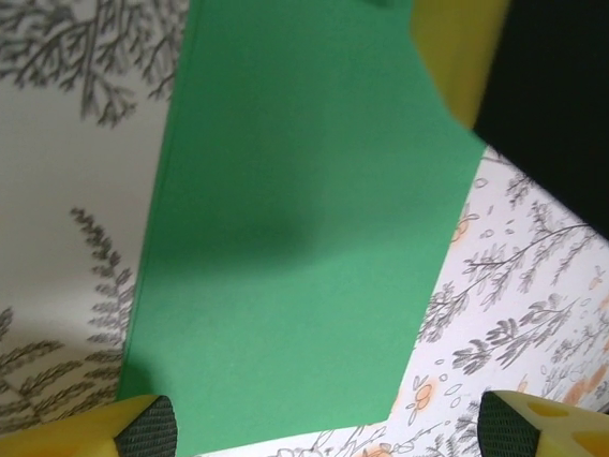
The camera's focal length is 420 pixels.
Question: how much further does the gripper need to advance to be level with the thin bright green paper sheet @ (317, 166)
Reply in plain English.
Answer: For the fingertips to be even with the thin bright green paper sheet @ (317, 166), the arm must advance 2.9 centimetres.

